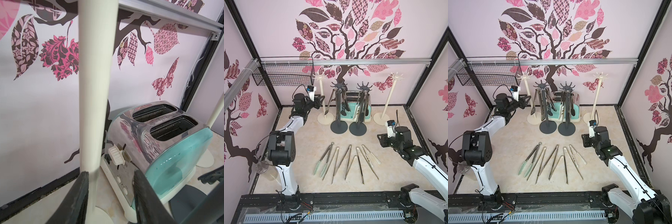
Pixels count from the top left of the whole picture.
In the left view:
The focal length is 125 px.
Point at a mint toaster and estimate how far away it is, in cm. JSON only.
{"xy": [179, 154], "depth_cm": 23.7}
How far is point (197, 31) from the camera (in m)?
0.526
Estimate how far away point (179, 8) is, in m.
0.313
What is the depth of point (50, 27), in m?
0.214
